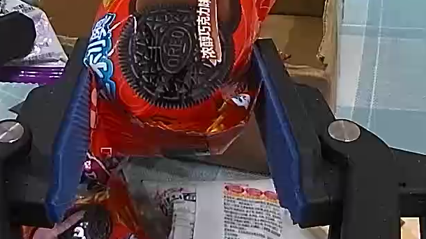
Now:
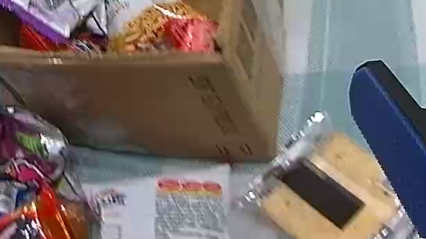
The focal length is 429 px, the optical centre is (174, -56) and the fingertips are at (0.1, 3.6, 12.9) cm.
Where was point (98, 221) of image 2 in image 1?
[169, 215]
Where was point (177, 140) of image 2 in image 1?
[242, 151]
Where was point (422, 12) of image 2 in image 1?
out of view
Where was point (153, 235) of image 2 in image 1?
[222, 232]
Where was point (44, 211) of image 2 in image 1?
[116, 201]
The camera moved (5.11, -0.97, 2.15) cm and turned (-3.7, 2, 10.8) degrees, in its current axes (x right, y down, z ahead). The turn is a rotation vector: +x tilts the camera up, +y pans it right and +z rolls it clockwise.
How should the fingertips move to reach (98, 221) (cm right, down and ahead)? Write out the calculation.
In image 1: (169, 215)
Lens distortion: too large to triangulate
Depth ≈ 17.1 cm
Right of the camera ≈ -3.6 cm
Down from the camera ≈ 13.2 cm
Offset = (right, down, depth) - fingertips = (-3.6, 13.2, 17.1) - (0.1, 3.6, 12.9) = (-3.7, 9.6, 4.2) cm
Between the fingers? no
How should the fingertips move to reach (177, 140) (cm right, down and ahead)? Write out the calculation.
In image 1: (242, 151)
Lens distortion: too large to triangulate
Depth ≈ 21.5 cm
Right of the camera ≈ 0.2 cm
Down from the camera ≈ 10.6 cm
Offset = (right, down, depth) - fingertips = (0.2, 10.6, 21.5) - (0.1, 3.6, 12.9) = (0.1, 7.0, 8.6) cm
Between the fingers? no
